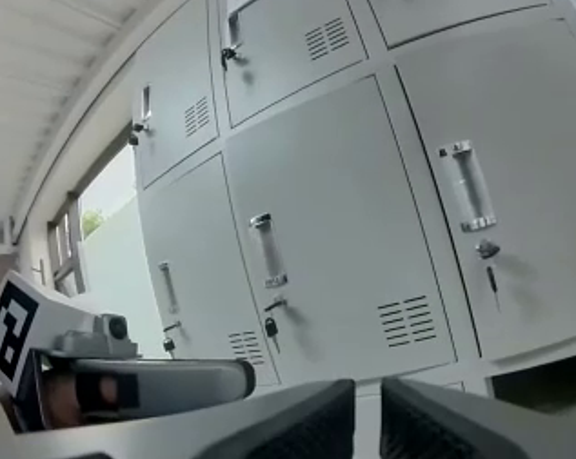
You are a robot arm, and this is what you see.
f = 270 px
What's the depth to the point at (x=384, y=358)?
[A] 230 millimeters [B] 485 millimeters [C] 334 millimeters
[C] 334 millimeters
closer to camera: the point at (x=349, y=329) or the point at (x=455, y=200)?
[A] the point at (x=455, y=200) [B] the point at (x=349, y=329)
[A] the point at (x=455, y=200)
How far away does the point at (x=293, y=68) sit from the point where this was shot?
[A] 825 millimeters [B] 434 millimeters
[B] 434 millimeters
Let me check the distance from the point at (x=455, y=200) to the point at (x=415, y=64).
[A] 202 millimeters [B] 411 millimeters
[A] 202 millimeters
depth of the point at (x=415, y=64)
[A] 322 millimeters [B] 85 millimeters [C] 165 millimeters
[A] 322 millimeters
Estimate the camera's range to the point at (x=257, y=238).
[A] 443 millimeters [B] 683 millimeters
[A] 443 millimeters
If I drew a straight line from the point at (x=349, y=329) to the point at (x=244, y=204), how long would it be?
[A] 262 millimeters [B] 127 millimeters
[A] 262 millimeters
